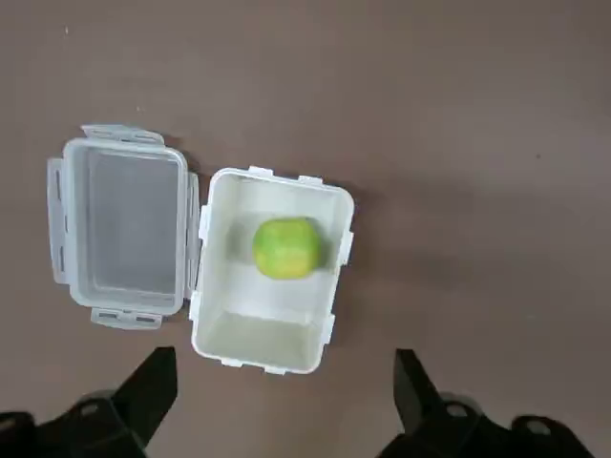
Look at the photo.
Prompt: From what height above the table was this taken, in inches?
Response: 18.9

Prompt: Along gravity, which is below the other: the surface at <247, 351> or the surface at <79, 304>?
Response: surface at <79, 304>

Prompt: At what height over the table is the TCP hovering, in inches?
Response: 13.4

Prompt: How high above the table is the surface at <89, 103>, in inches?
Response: 0.0

